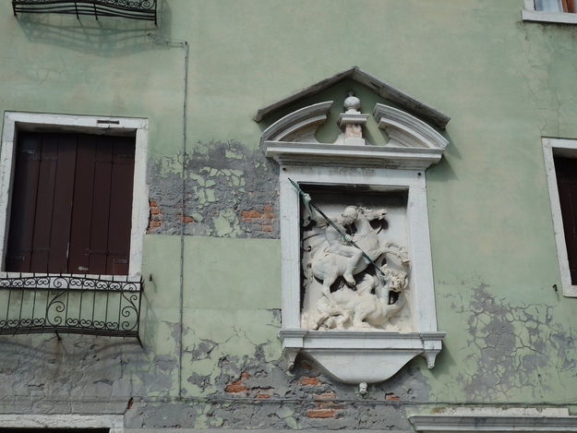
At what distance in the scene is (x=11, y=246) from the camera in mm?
8614

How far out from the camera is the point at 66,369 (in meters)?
8.11

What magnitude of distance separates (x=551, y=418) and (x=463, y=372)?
847 millimetres

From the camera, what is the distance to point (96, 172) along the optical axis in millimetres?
8962

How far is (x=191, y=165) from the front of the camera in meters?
8.93

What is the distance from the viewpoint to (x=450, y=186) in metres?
9.25

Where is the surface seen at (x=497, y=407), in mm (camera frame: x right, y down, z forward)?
(1849, 1694, 8515)

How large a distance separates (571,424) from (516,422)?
1.68ft

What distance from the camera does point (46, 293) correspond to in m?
8.30

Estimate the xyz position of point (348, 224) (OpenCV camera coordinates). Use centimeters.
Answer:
(56, 8, 905)

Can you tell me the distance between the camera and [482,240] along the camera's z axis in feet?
29.8

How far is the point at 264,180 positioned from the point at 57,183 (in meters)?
1.88

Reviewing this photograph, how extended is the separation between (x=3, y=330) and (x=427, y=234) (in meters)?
3.85

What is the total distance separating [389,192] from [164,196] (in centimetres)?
214

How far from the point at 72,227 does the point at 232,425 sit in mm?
2290

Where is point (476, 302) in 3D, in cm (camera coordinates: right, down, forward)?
(173, 79, 884)

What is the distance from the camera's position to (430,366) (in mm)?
8520

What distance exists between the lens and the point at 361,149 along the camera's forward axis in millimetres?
9111
